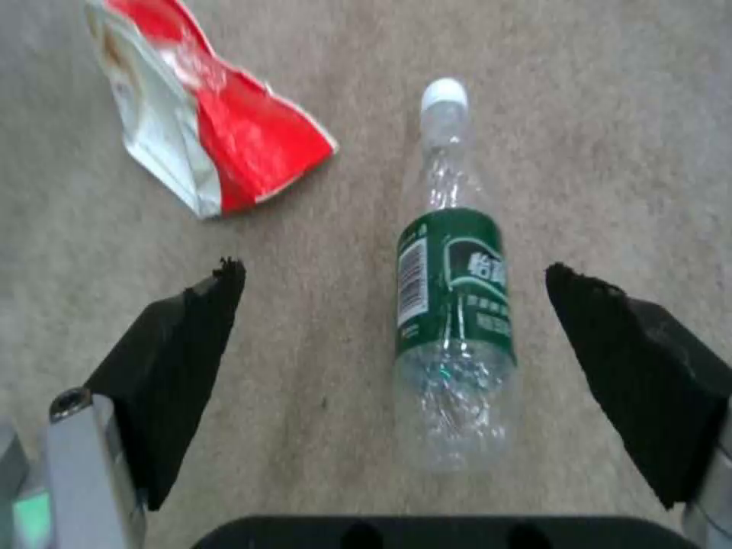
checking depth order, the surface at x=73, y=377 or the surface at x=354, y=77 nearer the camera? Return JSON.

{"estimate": "surface at x=73, y=377"}

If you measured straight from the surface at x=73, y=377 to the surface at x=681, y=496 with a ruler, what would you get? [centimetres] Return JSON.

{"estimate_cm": 25.3}

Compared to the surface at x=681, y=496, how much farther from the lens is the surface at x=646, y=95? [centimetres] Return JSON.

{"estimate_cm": 21.2}

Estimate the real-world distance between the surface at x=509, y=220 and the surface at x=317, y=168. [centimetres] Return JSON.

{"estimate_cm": 13.0}

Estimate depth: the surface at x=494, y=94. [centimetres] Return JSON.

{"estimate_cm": 27.5}

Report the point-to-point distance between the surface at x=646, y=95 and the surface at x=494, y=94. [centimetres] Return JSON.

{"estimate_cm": 12.6}

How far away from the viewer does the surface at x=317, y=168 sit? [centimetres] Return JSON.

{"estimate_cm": 24.3}

